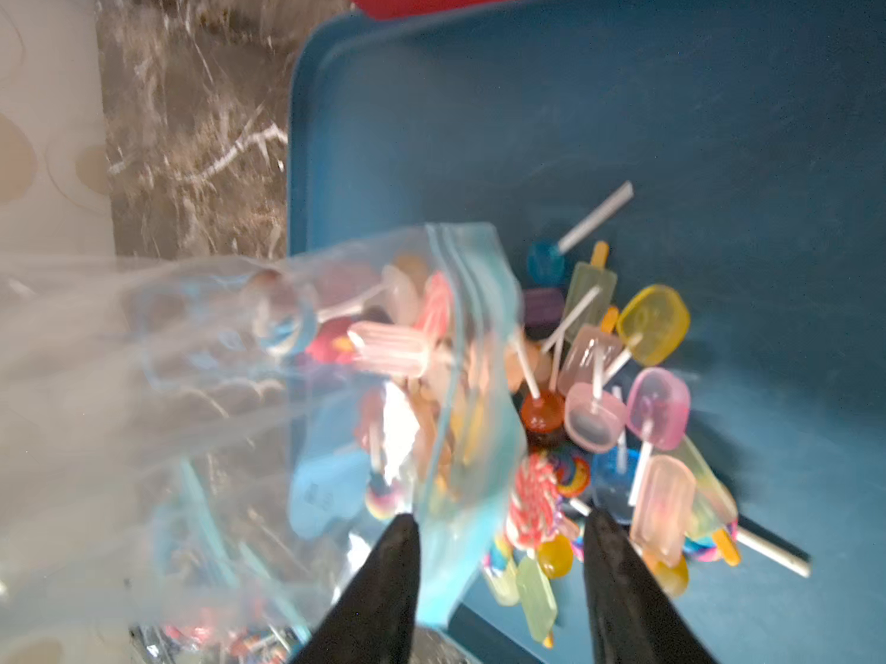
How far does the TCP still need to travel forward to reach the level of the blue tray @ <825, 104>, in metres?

0.054

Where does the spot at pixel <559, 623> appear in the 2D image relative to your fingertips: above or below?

below

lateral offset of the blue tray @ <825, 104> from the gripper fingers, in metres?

0.084 right

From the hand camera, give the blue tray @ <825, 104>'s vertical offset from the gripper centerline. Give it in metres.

0.085 up

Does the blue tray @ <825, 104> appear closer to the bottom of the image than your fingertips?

no

